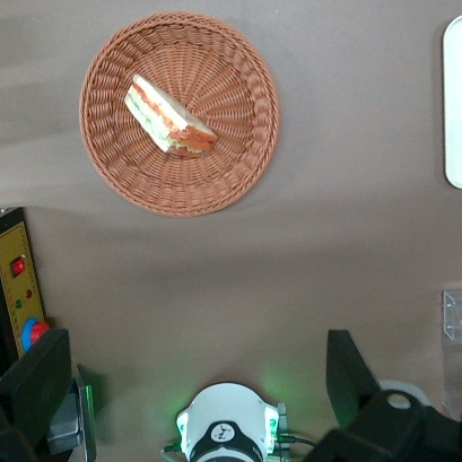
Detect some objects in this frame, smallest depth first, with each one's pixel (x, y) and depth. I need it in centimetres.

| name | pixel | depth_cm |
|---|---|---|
| sandwich | [167, 122] | 63.6 |
| brown wicker basket | [200, 60] | 65.7 |

